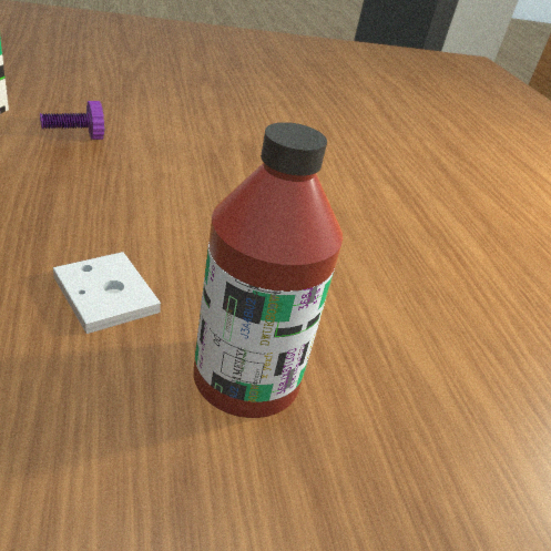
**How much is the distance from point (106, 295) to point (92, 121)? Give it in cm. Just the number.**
24.9

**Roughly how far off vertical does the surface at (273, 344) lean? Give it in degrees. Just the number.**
0

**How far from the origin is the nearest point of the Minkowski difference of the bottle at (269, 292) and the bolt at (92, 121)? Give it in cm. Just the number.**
29.4

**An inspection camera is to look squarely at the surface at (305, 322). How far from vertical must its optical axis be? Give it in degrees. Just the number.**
90

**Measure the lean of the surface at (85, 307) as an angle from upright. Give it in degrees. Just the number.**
89

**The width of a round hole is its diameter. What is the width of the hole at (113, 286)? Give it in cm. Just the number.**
1.4

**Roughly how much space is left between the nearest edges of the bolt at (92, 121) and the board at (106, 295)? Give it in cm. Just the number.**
19.6

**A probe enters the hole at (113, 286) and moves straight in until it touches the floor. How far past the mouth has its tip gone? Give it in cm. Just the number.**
0.8

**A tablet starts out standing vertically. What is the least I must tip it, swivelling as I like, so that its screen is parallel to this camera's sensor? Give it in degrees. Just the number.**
37

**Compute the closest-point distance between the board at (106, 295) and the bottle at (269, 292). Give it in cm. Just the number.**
4.5

